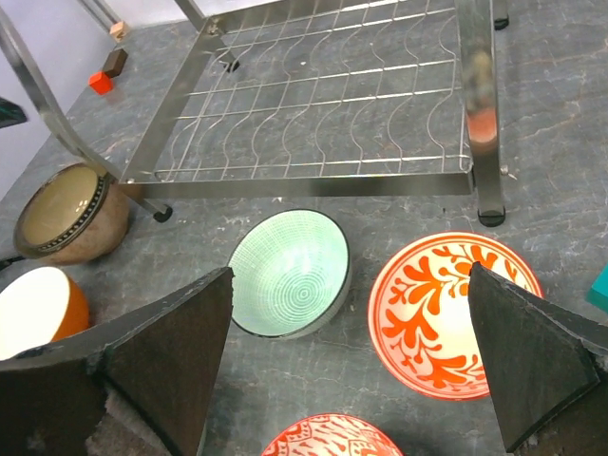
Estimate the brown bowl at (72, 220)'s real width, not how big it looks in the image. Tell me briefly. Maybe 4.3in.
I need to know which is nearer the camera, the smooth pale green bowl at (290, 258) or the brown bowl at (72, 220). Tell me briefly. Going with the smooth pale green bowl.
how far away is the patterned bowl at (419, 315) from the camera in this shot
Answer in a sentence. That's 12.4in.
